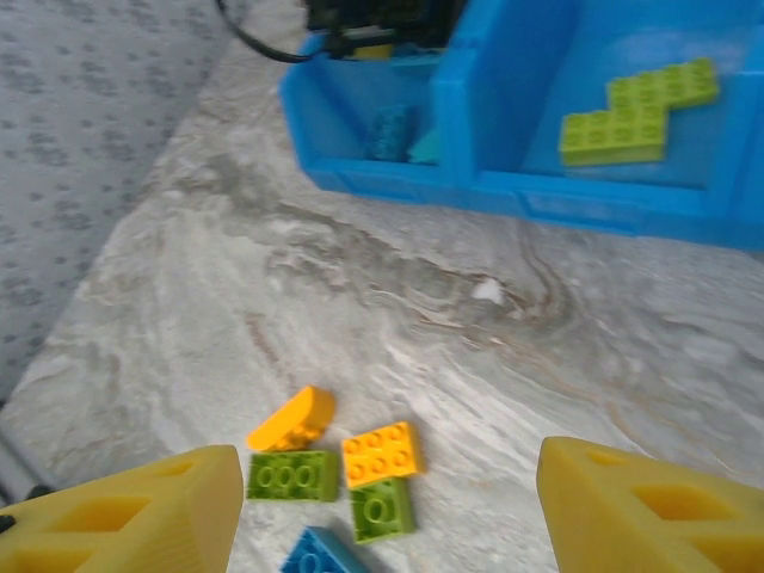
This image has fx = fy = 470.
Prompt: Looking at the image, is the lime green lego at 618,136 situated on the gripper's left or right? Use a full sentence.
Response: The side of the gripper that the lime green lego at 618,136 is on is the right.

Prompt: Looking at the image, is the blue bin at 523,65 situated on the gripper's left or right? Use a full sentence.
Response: The side of the gripper that the blue bin at 523,65 is on is the right.

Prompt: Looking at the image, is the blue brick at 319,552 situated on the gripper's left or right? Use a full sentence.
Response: The side of the gripper that the blue brick at 319,552 is on is the left.

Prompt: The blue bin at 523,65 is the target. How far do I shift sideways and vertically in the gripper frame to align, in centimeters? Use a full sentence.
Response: Aligning the claw with the blue bin at 523,65 in the gripper's frame takes 10.1 cm to the right and 7.4 cm up.

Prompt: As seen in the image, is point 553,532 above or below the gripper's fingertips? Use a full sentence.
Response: In the image, point 553,532 is below the gripper's fingertips.

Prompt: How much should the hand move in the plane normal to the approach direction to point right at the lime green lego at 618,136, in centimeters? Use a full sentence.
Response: To center the lime green lego at 618,136 on the tool axis, the gripper moves 15.5 cm to the right and 3.1 cm up.

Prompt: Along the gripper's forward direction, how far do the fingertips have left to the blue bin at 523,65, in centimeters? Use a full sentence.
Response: Ignoring sideways offset, the blue bin at 523,65 is ahead of the fingertips along the tool axis by 30.0 cm.

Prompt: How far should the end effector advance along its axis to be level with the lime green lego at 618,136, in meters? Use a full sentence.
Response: The axial distance from the jaws to the lime green lego at 618,136 is 0.249 m.

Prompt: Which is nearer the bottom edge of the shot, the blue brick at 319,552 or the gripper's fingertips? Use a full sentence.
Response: The blue brick at 319,552 is closer to the bottom edge than the gripper's fingertips.

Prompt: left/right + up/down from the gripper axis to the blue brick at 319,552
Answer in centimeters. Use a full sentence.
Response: Aligning the claw with the blue brick at 319,552 in the gripper frame takes 4.1 cm to the left and 20.3 cm down.

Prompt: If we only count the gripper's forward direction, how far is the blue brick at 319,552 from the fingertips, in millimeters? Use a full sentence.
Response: The axial distance from the jaws to the blue brick at 319,552 is 123 mm.

